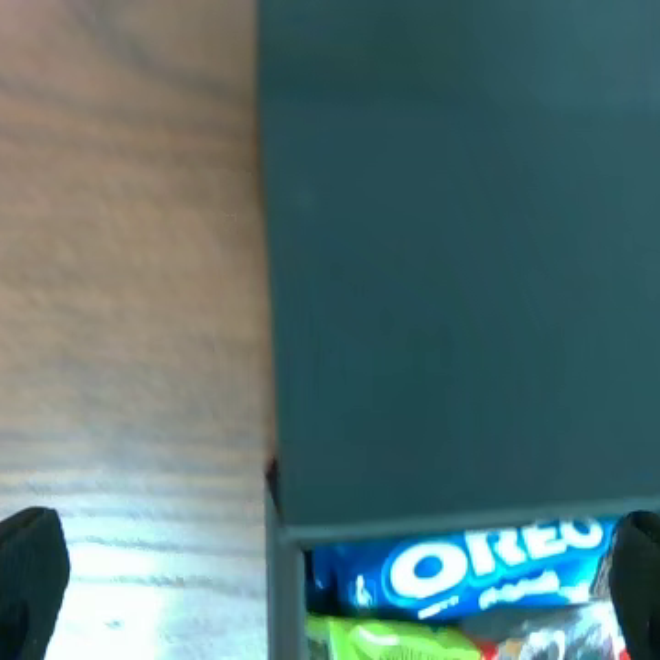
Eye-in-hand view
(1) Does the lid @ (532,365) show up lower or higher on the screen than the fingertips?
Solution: higher
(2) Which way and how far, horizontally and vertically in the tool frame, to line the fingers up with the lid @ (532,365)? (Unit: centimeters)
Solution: right: 7 cm, down: 3 cm
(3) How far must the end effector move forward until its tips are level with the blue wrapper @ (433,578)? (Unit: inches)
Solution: 4 in
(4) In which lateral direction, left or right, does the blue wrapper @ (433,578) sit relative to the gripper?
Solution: right
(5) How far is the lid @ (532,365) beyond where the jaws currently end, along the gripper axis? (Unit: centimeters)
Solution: 11 cm
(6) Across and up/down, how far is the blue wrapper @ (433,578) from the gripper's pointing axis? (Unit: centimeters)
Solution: right: 4 cm, down: 11 cm
